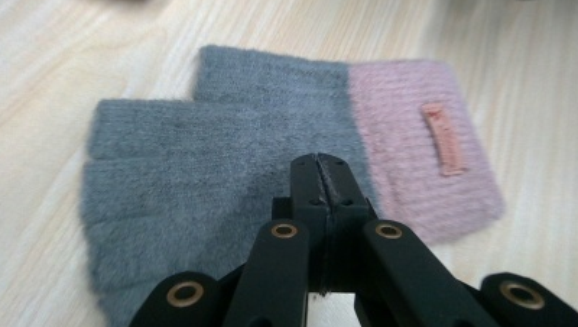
Prompt: Which is the more faraway one, the spot at pixel <494, 252> or the spot at pixel <308, 25>?
Response: the spot at pixel <308, 25>

Prompt: Which is the more faraway one, the spot at pixel <317, 313> or the spot at pixel <500, 210>?
Response: the spot at pixel <500, 210>

Prompt: Which is the more faraway one, the glove seen at <221, 167> or the spot at pixel <503, 62>?
Response: the spot at pixel <503, 62>

Prompt: Report the depth value at the spot at pixel <57, 235>. Round it.
Response: ~11 cm

Prompt: I'd like the distance from the camera to the spot at pixel <106, 181>. Round it.
Response: ~11 cm

